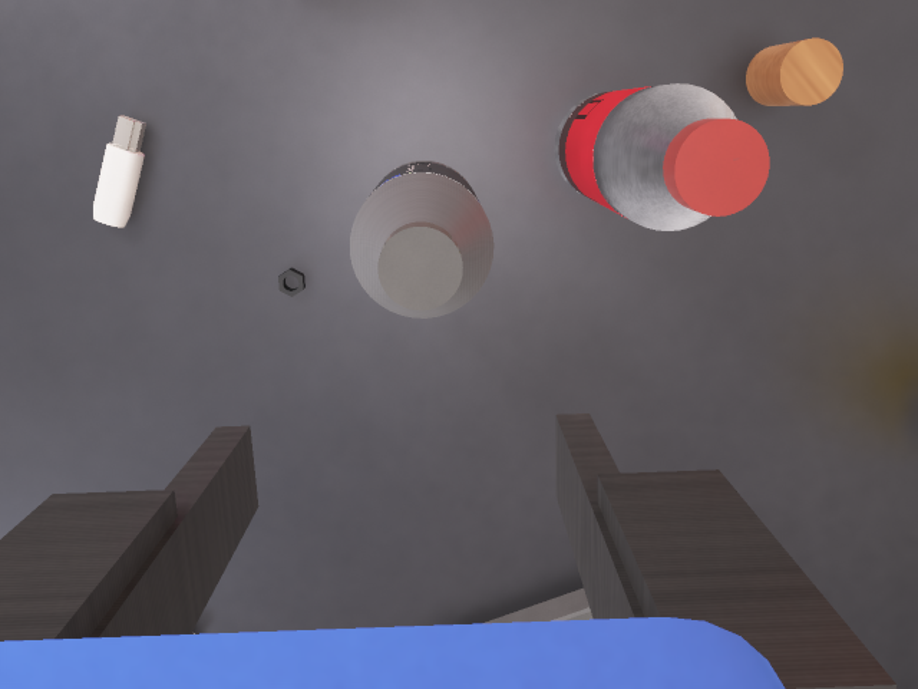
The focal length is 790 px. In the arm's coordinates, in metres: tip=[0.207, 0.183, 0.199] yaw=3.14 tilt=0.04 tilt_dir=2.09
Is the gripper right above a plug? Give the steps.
Plug: at (119, 174)
Spot straight below the gripper: (418, 286)
Error right in the image ~ -0.150 m
Error up in the image ~ 0.036 m
Image right, in the arm's axes = (cos(yaw), sin(yaw)) = (cos(3.14), sin(3.14)) = (-1.000, 0.002)
Image up, in the arm's axes = (-sin(yaw), cos(yaw)) = (-0.002, -1.000)
Move = error right * image right + error up * image up = -0.150 * (-1.000, 0.002) + 0.036 * (-0.002, -1.000) = (0.150, -0.036) m
New position = tip + move = (0.207, 0.183) + (0.150, -0.036) = (0.357, 0.147) m
Length of the move = sqrt(0.150**2 + (-0.036)**2) = 0.154 m
Lined up (within 0.02 m)? 0.154 >= 0.02, so no
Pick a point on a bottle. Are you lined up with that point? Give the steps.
Bottle: at (422, 246)
Spot straight below the gripper: (418, 286)
Error right in the image ~ 0.002 m
Error up in the image ~ 0.015 m
Image right, in the arm's axes = (cos(yaw), sin(yaw)) = (cos(3.14), sin(3.14)) = (-1.000, 0.002)
Image up, in the arm's axes = (-sin(yaw), cos(yaw)) = (-0.002, -1.000)
Move = error right * image right + error up * image up = 0.002 * (-1.000, 0.002) + 0.015 * (-0.002, -1.000) = (-0.002, -0.015) m
New position = tip + move = (0.207, 0.183) + (-0.002, -0.015) = (0.205, 0.168) m
Length of the move = sqrt((-0.002)**2 + (-0.015)**2) = 0.015 m
Lined up (within 0.02 m)? 0.015 < 0.02, so yes
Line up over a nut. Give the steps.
Nut: at (286, 287)
Spot straight below the gripper: (418, 286)
Error right in the image ~ -0.075 m
Error up in the image ~ -0.027 m
Image right, in the arm's axes = (cos(yaw), sin(yaw)) = (cos(3.14), sin(3.14)) = (-1.000, 0.002)
Image up, in the arm's axes = (-sin(yaw), cos(yaw)) = (-0.002, -1.000)
Move = error right * image right + error up * image up = -0.075 * (-1.000, 0.002) + (-0.027) * (-0.002, -1.000) = (0.075, 0.027) m
New position = tip + move = (0.207, 0.183) + (0.075, 0.027) = (0.282, 0.210) m
Length of the move = sqrt(0.075**2 + 0.027**2) = 0.080 m
Lined up already (within 0.02 m)? 0.080 >= 0.02, so no
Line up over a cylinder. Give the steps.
Cylinder: at (795, 73)
Spot straight below the gripper: (418, 286)
Error right in the image ~ 0.176 m
Error up in the image ~ 0.070 m
Image right, in the arm's axes = (cos(yaw), sin(yaw)) = (cos(3.14), sin(3.14)) = (-1.000, 0.002)
Image up, in the arm's axes = (-sin(yaw), cos(yaw)) = (-0.002, -1.000)
Move = error right * image right + error up * image up = 0.176 * (-1.000, 0.002) + 0.070 * (-0.002, -1.000) = (-0.176, -0.070) m
New position = tip + move = (0.207, 0.183) + (-0.176, -0.070) = (0.031, 0.113) m
Length of the move = sqrt((-0.176)**2 + (-0.070)**2) = 0.189 m
Lined up already (within 0.02 m)? 0.189 >= 0.02, so no
